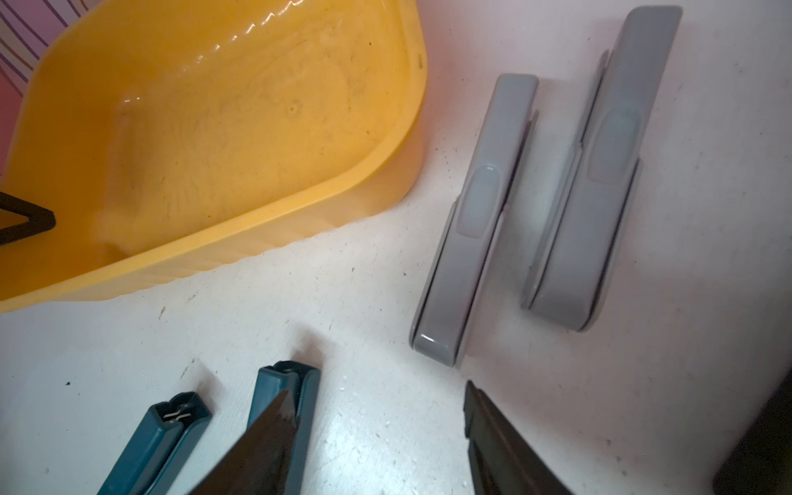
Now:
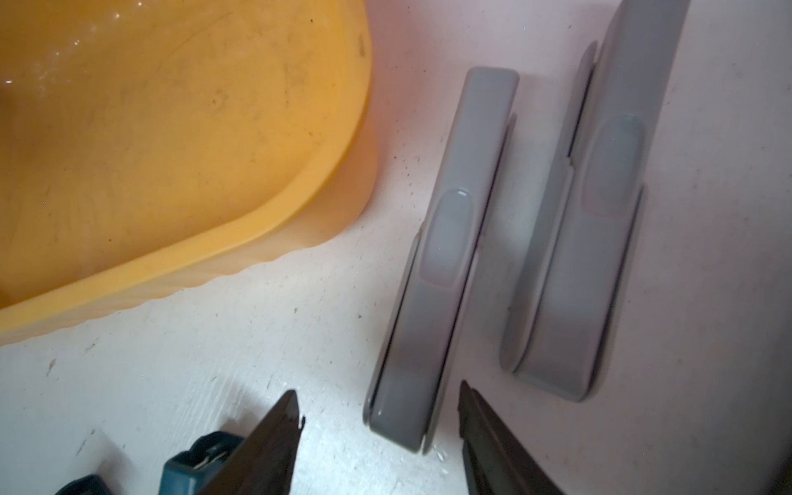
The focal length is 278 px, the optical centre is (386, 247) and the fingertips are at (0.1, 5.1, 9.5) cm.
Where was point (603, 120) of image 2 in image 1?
[606, 109]
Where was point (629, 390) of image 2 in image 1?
[631, 334]
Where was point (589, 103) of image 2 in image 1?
[598, 99]
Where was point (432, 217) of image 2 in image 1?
[466, 188]
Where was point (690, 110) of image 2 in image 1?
[694, 103]
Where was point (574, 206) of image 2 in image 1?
[581, 176]
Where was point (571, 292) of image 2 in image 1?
[576, 244]
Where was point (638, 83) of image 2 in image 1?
[636, 81]
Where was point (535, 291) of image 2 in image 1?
[547, 244]
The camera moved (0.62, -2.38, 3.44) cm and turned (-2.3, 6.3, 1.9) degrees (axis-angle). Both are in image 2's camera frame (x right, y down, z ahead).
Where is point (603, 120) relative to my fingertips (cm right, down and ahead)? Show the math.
In image 1: (606, 109)
Lens distortion: small
Without the rotation = (606, 109) rotated by (2.3, -6.3, -1.9) degrees = (559, 99)
Disparity in x = 559 − 603 = -44 px
Pixels from centre = 559 − 386 = 173 px
Depth = (focal length × move right − pixels from centre × move ahead) ÷ disparity = (278 × 0.62 − 173 × 3.44) ÷ (-44) = (172.36 − 595.12) ÷ (-44) = -422.76 ÷ (-44) = 9.6 cm
Right of the camera ≈ 7.6 cm
Down from the camera ≈ -4.1 cm
From the fingertips = (right, down, depth) − fingertips = (7.6, -4.1, 9.6) − (0.1, 5.1, 9.5) = (7.5, -9.2, 0.1) cm
Is that point where the fingertips would close? no
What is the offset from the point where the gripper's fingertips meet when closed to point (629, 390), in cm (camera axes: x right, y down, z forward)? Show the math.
In image 1: (631, 334)
Lens distortion: small
Without the rotation = (631, 334) rotated by (2.3, -6.3, -1.9) degrees = (581, 308)
Disparity in y = 308 − 390 = -82 px
Pixels from centre = 308 − 247 = 61 px
Depth = (focal length × move down − pixels from centre × move ahead) ÷ disparity = (278 × (-2.38) − 61 × 3.44) ÷ (-82) = (-661.64 − 209.84) ÷ (-82) = -871.48 ÷ (-82) = 10.6 cm
Right of the camera ≈ 9.3 cm
Down from the camera ≈ 5.1 cm
From the fingertips = (right, down, depth) − fingertips = (9.3, 5.1, 10.6) − (0.1, 5.1, 9.5) = (9.2, 0.0, 1.1) cm
Is that point where the fingertips would close? no
